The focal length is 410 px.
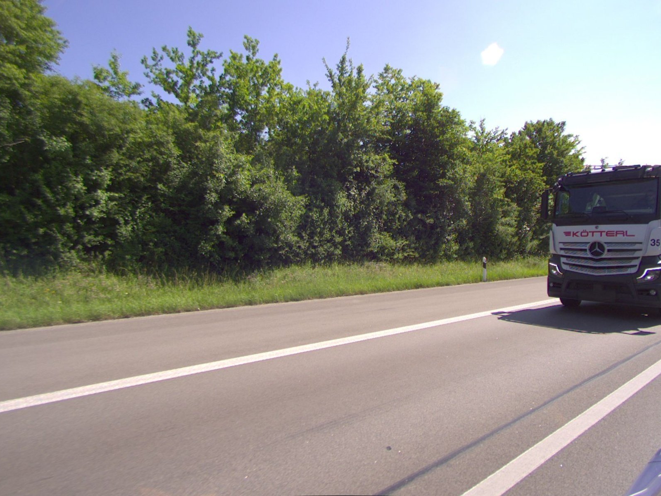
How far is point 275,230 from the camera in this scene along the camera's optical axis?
1504 centimetres

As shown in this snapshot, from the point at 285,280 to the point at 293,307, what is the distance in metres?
4.13

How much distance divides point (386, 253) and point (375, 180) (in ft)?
10.9

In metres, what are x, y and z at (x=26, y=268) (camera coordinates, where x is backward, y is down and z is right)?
(-10.98, 0.50, -7.88)

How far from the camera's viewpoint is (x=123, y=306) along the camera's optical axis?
904 centimetres

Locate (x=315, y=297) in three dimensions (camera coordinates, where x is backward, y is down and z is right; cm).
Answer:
(-1200, 139, -43)

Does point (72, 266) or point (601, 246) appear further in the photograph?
point (72, 266)

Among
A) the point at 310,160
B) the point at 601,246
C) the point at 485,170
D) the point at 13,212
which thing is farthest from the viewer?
the point at 485,170

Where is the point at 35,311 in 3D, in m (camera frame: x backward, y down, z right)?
(-8.35, 1.20, -5.82)

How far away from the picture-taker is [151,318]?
8.59 m

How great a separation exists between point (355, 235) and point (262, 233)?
473cm

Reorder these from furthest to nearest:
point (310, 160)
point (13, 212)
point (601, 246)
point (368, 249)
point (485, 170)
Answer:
point (485, 170), point (310, 160), point (368, 249), point (13, 212), point (601, 246)

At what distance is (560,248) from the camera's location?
9531 mm

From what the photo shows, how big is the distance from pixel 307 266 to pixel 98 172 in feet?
24.6

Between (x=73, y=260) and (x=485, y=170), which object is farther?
(x=485, y=170)

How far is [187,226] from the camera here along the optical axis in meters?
13.6

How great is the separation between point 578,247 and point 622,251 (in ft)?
2.88

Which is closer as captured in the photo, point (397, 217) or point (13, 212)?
point (13, 212)

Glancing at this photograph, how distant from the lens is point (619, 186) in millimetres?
10279

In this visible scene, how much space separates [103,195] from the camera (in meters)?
12.0

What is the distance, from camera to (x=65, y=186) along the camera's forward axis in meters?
11.5

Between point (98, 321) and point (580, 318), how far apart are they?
386 inches

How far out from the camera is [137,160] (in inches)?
520
